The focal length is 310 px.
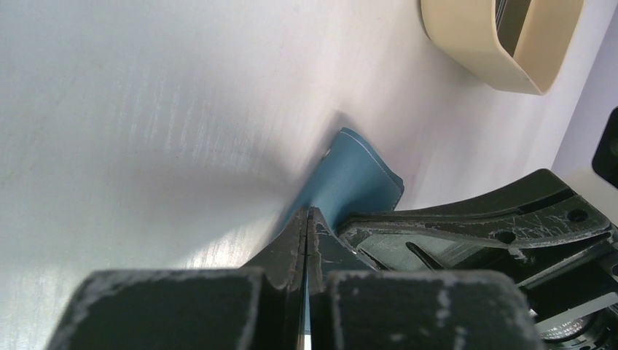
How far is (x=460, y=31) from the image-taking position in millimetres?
169

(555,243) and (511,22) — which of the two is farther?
(511,22)

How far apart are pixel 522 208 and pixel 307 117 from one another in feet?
0.404

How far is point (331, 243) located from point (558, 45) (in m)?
0.294

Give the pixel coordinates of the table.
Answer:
(146, 109)

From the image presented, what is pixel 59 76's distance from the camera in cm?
8.3

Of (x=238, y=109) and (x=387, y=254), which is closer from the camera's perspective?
(x=238, y=109)

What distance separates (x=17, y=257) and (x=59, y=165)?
2.8cm

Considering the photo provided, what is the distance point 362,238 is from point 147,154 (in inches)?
4.51

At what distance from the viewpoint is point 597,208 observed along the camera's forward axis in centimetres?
15.9

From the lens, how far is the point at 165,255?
12.0 centimetres

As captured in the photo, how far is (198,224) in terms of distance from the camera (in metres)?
0.125

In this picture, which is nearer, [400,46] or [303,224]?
[303,224]

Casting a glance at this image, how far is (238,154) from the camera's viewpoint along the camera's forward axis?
128 mm

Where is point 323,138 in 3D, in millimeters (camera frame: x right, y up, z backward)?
(7, 19, -160)

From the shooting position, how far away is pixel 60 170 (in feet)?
0.294

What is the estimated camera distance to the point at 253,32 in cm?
11.7

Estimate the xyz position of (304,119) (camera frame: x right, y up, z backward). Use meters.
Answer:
(-0.003, 0.027, -0.147)

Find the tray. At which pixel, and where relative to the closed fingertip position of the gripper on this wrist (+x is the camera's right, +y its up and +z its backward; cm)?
(474,44), offset (9.3, 9.1, -2.3)
